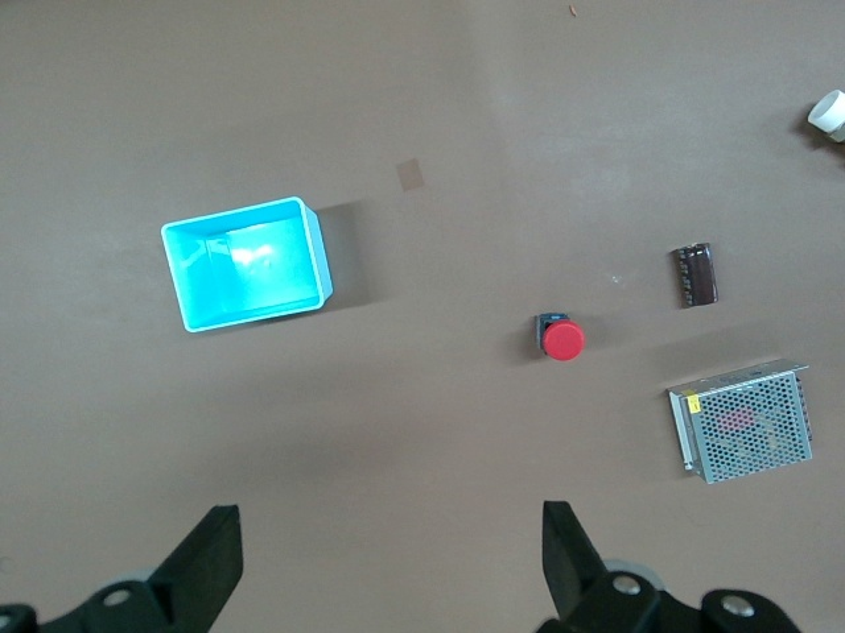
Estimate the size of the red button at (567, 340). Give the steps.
True span ≈ 3.8 cm
Endpoints: (543, 340), (584, 340)
Span in the image = 584 − 543 = 41 px
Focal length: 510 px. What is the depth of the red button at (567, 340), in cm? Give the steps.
Distance from the camera = focal length × true span ÷ span in the image = 510 × 3.8 ÷ 41 = 47.3 cm
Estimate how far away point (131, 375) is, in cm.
58.7
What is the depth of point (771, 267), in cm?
53.3
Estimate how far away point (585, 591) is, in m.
0.111
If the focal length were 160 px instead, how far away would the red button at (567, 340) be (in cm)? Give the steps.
Distance from the camera = focal length × true span ÷ span in the image = 160 × 3.8 ÷ 41 = 14.8 cm
